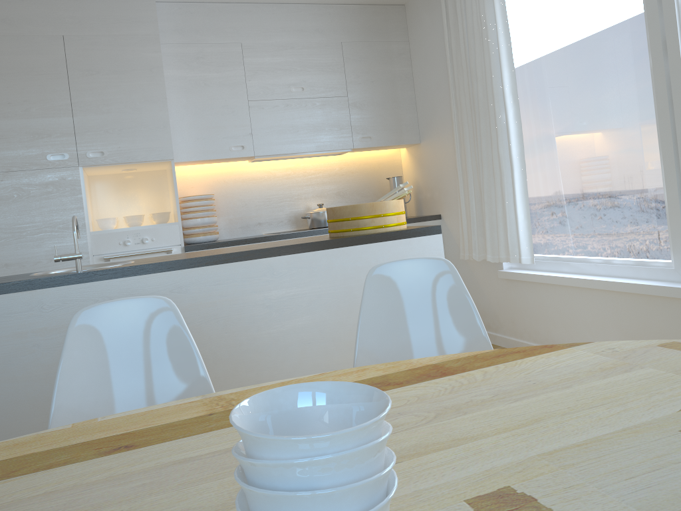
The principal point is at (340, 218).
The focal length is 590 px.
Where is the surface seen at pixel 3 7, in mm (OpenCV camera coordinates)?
(-2112, -1321, 3691)

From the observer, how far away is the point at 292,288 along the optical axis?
7.93 ft

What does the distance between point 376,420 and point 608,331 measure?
9.98ft

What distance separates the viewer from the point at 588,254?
3.37 m

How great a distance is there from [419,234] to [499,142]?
1.38 meters

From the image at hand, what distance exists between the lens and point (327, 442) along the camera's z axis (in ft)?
1.59

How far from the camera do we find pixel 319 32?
4.61m

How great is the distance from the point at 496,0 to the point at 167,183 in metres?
2.70

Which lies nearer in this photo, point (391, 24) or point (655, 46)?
point (655, 46)

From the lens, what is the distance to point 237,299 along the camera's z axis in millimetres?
2341

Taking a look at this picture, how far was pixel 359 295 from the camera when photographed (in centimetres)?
252

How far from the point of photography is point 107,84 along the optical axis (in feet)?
12.7

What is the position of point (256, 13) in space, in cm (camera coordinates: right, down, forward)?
(-64, -155, 445)

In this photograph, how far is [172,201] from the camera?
14.1 ft

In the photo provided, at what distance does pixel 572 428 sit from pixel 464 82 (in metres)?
3.49

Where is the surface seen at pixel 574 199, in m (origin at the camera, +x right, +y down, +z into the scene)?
(1.36, -0.11, 3.42)

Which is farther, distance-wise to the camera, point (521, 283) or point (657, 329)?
point (521, 283)

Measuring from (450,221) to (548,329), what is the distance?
1.23 metres

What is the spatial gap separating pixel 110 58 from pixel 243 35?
100cm

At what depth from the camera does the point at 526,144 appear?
3769 millimetres

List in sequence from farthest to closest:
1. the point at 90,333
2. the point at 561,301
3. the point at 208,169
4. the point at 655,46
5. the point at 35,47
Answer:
the point at 208,169
the point at 35,47
the point at 561,301
the point at 655,46
the point at 90,333

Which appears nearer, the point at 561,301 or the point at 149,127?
the point at 561,301

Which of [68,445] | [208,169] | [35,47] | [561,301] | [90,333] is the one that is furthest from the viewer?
[208,169]
